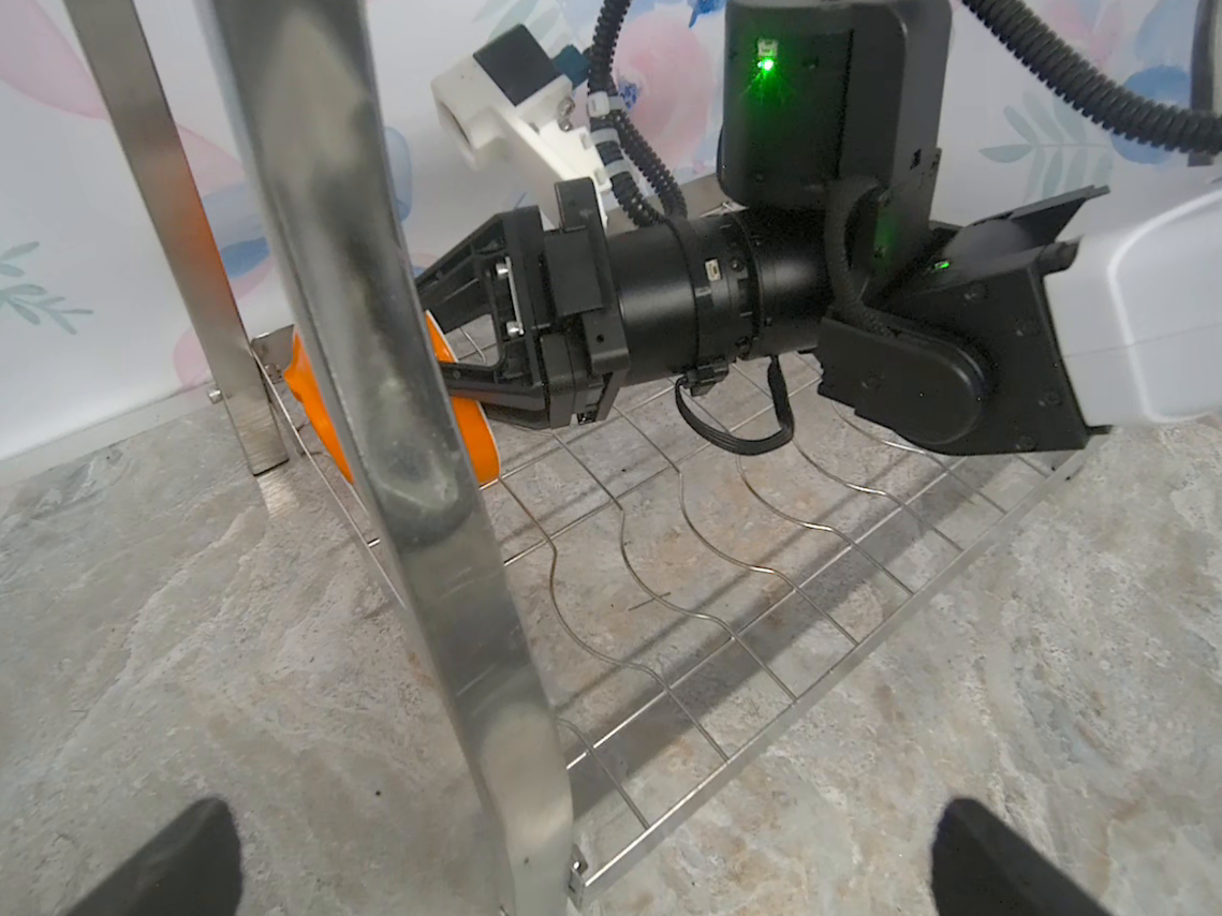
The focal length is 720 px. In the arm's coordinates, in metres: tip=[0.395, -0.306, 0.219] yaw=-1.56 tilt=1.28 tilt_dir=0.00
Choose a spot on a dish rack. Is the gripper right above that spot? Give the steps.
Dish rack: at (713, 577)
Where the gripper would land: below the picture
Error right in the picture ≈ 0.071 m
Error up in the picture ≈ 0.182 m
Picture right, in the arm's axes = (cos(yaw), sin(yaw)) = (cos(-1.56), sin(-1.56)) = (0.011, -1.000)
Picture up, in the arm's axes = (-sin(yaw), cos(yaw)) = (1.000, 0.011)
Move = error right × picture right + error up × picture up = 0.071 × (0.011, -1.000) + 0.182 × (1.000, 0.011) = (0.183, -0.069) m
Target = tip + move = (0.395, -0.306) + (0.183, -0.069) = (0.578, -0.375) m
Distance to move = √(0.183² + (-0.069)²) = 0.196 m
Lined up (within 0.02 m)? 0.196 ≥ 0.02, so no
